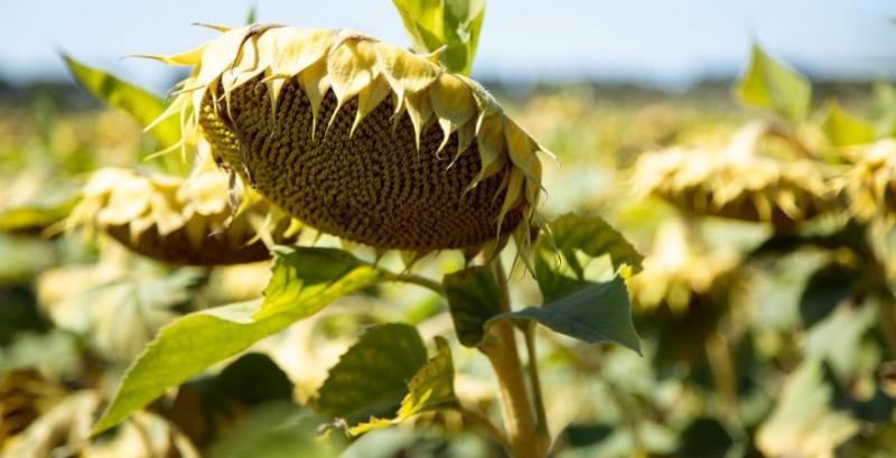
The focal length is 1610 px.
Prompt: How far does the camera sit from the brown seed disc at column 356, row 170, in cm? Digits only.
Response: 85.3

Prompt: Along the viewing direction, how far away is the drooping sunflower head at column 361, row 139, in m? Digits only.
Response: 0.837

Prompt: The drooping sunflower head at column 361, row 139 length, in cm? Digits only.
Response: 20.9

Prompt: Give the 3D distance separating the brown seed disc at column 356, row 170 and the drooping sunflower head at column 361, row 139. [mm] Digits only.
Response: 23

